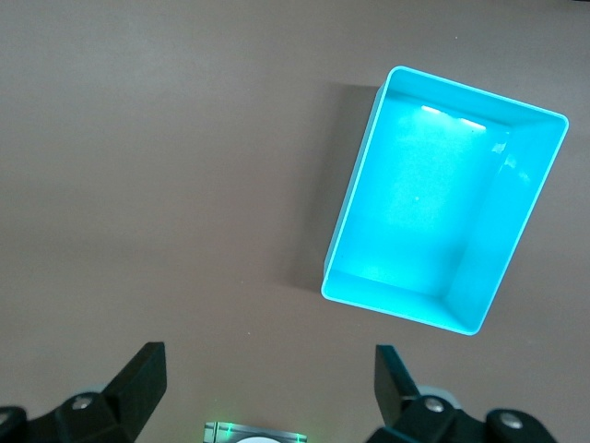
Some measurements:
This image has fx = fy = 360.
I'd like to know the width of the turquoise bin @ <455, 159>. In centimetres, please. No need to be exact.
Roughly 24 cm.
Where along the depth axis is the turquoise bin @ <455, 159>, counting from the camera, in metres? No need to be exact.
Roughly 0.56 m.
